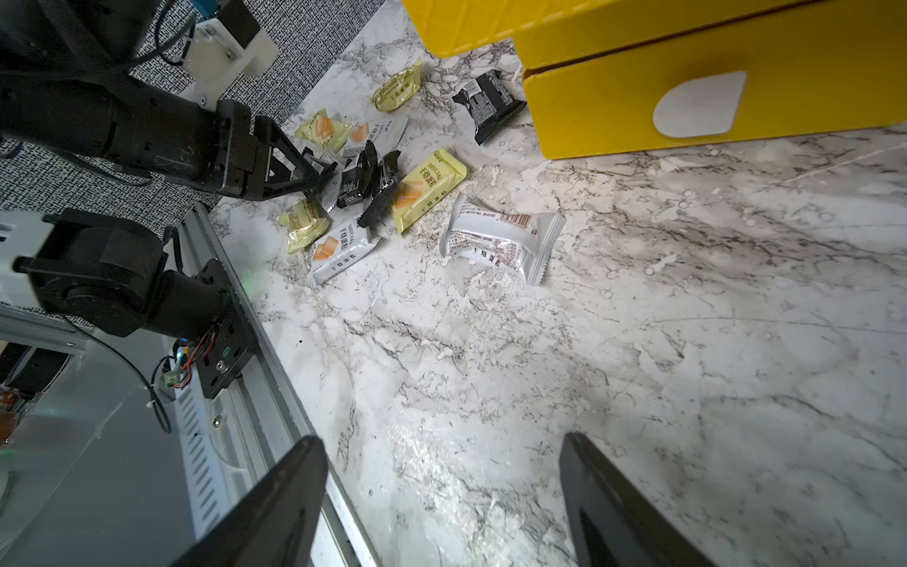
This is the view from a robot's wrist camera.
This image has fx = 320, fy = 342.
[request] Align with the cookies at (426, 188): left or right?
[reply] left
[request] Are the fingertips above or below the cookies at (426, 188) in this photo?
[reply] Below
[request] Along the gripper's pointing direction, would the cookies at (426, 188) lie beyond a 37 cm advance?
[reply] No
